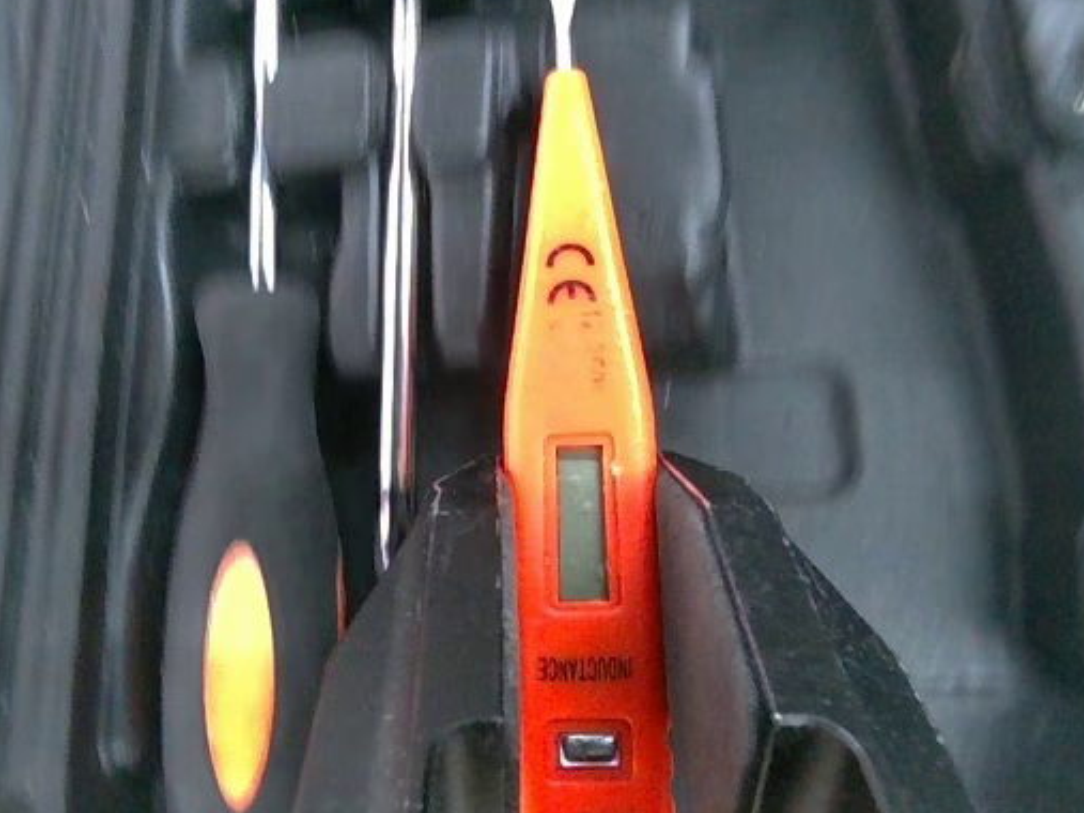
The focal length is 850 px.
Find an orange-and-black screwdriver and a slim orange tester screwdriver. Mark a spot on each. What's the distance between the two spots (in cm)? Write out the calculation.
Orange-and-black screwdriver: at (242, 627), depth ≈ 10.7 cm
Slim orange tester screwdriver: at (578, 458), depth ≈ 9.1 cm
Gap in the image plane ≈ 4.6 cm
Depth gap = 10.7 - 9.1 = 1.6 cm
Total distance = √(gap in the image plane² + depth gap²) = √(4.6² + 1.6²) = 4.9 cm
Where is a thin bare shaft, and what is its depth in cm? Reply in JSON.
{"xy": [398, 244], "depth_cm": 12.2}
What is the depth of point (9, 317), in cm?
12.0
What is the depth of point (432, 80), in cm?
12.4
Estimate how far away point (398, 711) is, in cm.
6.1
